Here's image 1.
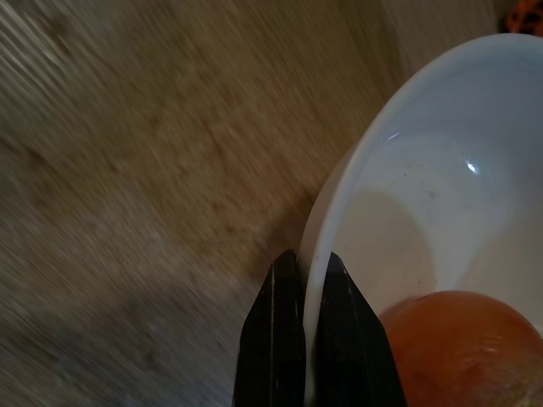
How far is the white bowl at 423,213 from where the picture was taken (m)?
Close to 0.140 meters.

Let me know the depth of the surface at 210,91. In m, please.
Depth: 0.152 meters.

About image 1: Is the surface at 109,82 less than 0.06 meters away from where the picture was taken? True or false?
false

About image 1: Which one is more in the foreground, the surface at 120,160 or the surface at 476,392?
The surface at 476,392 is closer.

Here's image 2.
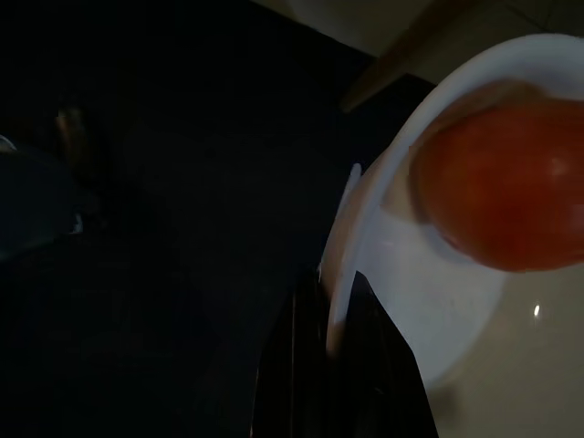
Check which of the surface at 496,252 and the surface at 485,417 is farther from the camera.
The surface at 485,417 is farther.

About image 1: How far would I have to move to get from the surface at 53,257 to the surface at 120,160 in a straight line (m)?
It comes to 0.043 meters.

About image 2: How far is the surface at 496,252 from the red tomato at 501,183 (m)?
Somewhere around 0.021 meters.

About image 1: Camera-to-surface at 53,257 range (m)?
It's 0.126 meters away.

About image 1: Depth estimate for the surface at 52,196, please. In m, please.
I'd estimate 0.125 meters.

